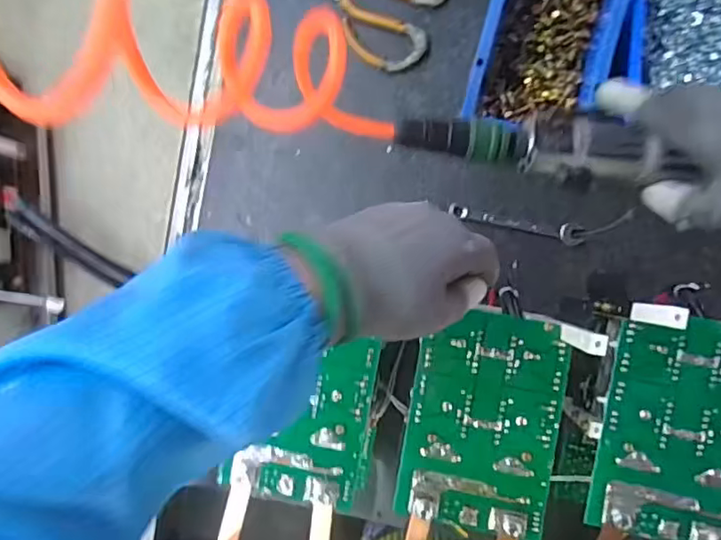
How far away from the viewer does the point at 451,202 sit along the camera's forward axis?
1.879 ft

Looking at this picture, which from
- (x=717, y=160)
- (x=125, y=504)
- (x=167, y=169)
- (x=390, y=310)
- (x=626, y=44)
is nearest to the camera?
(x=125, y=504)

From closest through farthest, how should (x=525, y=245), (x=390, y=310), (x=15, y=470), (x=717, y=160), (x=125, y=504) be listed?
(x=15, y=470) < (x=125, y=504) < (x=390, y=310) < (x=717, y=160) < (x=525, y=245)

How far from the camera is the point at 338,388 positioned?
452 millimetres

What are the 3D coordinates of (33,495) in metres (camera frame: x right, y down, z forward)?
(-0.123, 0.084, 0.215)

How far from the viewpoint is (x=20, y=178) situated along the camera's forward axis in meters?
0.618

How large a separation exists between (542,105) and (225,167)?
324mm

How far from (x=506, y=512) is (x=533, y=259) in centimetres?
24.0

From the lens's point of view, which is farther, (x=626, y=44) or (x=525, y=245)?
(x=525, y=245)

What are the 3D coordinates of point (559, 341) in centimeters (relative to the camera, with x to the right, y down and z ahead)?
(15.0, 5.4, 42.9)

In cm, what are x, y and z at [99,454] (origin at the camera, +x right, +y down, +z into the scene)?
(-10.3, 7.3, 22.6)

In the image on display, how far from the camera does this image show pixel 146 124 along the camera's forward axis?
2.026 feet

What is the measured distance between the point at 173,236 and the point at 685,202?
486mm

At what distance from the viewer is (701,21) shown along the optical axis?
52.6cm

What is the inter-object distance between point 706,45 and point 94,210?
2.097 feet

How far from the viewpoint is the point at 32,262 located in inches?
24.29

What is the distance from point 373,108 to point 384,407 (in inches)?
11.92

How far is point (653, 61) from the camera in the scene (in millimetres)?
526

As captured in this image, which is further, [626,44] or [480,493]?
[626,44]

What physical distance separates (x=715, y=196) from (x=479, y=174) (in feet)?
0.803

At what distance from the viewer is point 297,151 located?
0.593 meters

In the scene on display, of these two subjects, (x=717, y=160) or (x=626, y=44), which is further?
(x=626, y=44)

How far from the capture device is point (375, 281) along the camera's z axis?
28.1cm
